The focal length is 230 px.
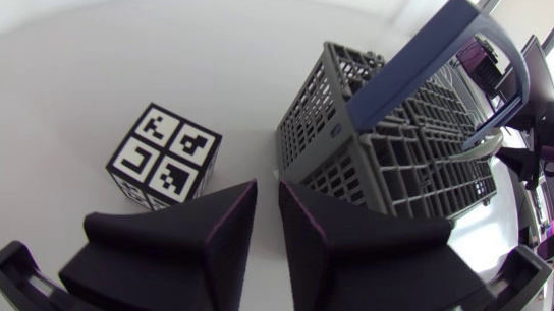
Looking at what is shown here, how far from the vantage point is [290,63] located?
32.3 cm

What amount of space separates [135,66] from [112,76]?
0.106 feet

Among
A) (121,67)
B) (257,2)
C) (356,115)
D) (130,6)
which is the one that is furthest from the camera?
(257,2)

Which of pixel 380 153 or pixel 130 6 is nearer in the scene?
pixel 380 153

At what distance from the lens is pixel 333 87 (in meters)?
0.14

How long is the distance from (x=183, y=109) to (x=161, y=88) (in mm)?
39

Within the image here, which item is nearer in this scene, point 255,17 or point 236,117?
point 236,117

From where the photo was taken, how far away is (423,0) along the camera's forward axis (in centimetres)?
69.6

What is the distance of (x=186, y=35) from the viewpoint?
277 millimetres

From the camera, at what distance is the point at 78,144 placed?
16.0 cm

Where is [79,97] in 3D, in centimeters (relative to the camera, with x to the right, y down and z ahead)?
(-21.5, -5.6, 17.8)

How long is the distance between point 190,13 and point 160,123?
27.1 cm

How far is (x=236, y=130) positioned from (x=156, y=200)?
124 mm

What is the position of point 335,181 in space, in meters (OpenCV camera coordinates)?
(0.037, 0.017, 0.142)

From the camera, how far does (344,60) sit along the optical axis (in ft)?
0.49

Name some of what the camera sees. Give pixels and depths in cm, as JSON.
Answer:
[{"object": "coded marker cube", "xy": [164, 154], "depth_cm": 13.5}]

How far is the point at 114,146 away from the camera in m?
0.18

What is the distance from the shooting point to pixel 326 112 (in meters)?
0.15
